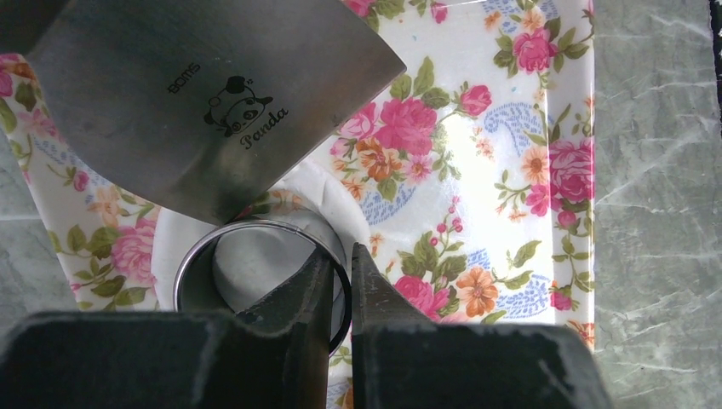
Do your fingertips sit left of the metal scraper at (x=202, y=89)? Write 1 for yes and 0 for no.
0

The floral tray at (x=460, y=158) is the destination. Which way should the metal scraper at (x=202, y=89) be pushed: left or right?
right

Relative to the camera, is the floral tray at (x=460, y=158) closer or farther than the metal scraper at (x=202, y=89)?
farther

